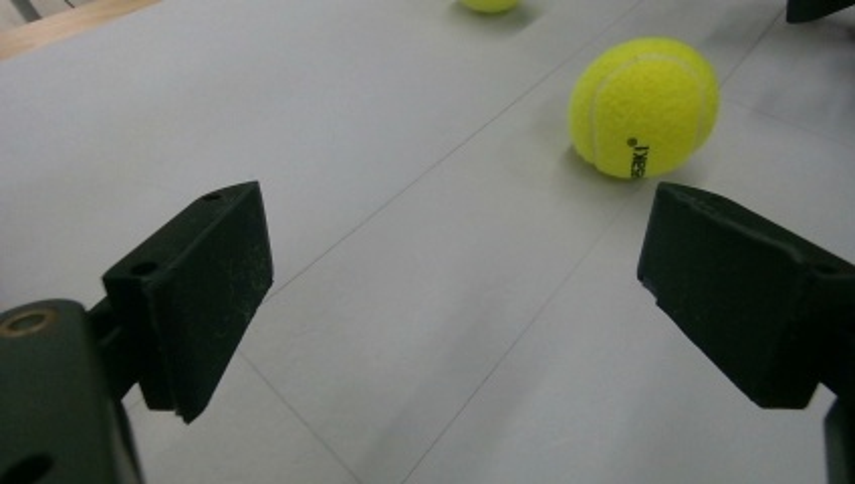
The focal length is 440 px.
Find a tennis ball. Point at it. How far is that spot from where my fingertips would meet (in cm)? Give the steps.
Where the fingertips would meet: pixel (446, 222), depth: about 10.8 cm
Tennis ball: pixel (642, 109), depth: about 18.9 cm
Ahead = object depth - fingertip depth = 18.9 - 10.8 = 8.1 cm
Right of the fingertips: about 8.9 cm
Down from the fingertips: about -5.3 cm
Total distance = sqrt(ahead^2 + right^2 + down^2) = sqrt(8.1^2 + 8.9^2 + (-5.3)^2) = 13.1 cm
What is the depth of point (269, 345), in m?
0.170
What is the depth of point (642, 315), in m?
0.182
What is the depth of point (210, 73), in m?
0.291
